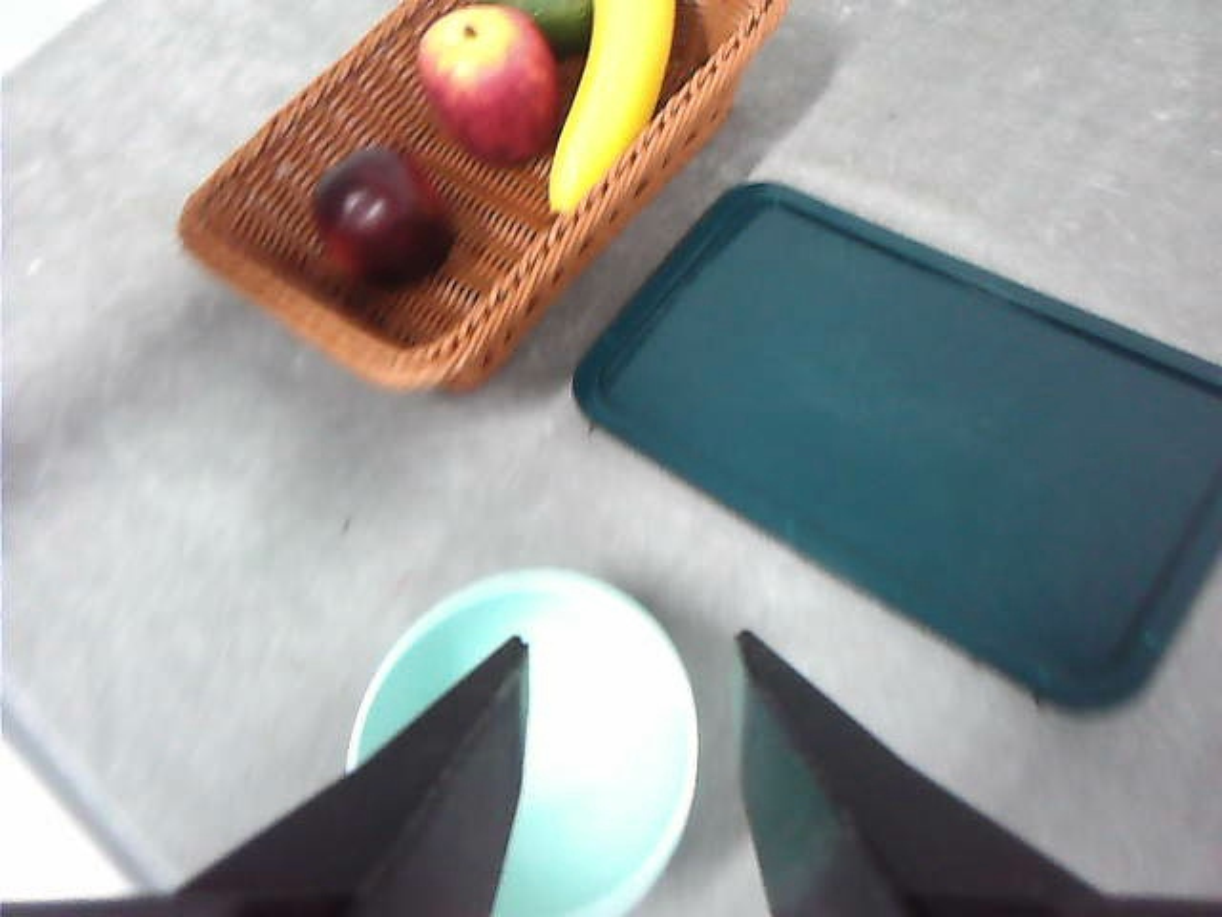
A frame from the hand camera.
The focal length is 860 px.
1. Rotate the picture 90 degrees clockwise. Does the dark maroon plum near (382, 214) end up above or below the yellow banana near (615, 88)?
above
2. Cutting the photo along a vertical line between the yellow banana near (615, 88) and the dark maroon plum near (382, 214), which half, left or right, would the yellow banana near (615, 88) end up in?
right
